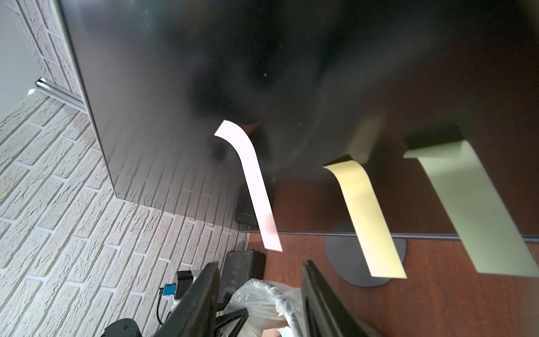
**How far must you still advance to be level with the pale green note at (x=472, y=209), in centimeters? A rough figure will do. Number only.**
1

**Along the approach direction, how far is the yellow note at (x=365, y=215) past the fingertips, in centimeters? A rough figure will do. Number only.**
3

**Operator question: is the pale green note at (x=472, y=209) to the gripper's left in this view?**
no

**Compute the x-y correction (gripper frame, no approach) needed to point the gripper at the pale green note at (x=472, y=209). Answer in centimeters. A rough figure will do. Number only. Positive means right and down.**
10, -3

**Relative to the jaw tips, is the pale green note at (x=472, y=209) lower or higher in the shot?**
higher

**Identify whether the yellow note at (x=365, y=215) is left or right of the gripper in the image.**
right

